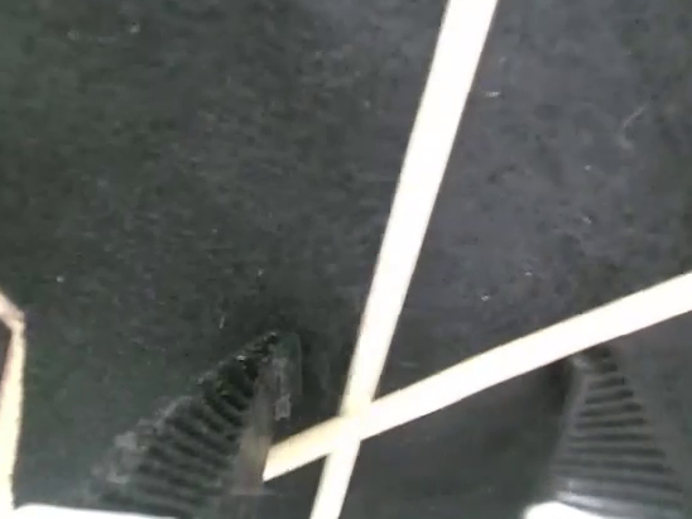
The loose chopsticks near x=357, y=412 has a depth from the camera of 14 cm.
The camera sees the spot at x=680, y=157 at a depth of 11 cm.
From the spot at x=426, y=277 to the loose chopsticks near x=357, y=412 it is 4 cm.
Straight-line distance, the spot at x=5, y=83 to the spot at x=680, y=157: 13 cm.
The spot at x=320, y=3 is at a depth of 11 cm.
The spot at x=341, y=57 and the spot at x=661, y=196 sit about 7 cm from each other.
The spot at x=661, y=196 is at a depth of 12 cm.
